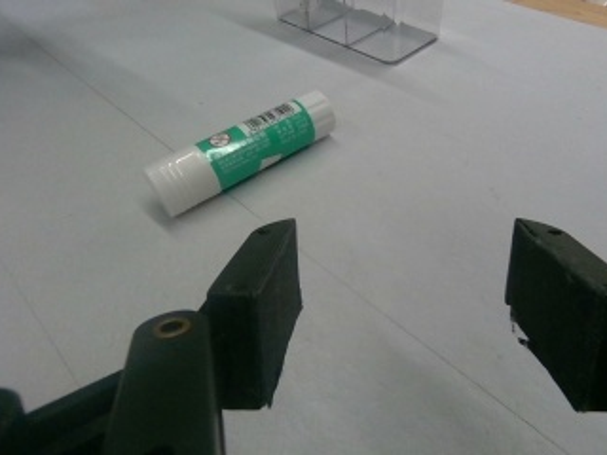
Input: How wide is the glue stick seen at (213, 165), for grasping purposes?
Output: It's about 2.4 cm across.
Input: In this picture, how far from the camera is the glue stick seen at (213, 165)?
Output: It's roughly 18.9 cm from the lens.
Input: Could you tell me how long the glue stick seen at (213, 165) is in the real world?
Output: About 9.5 cm, I think.
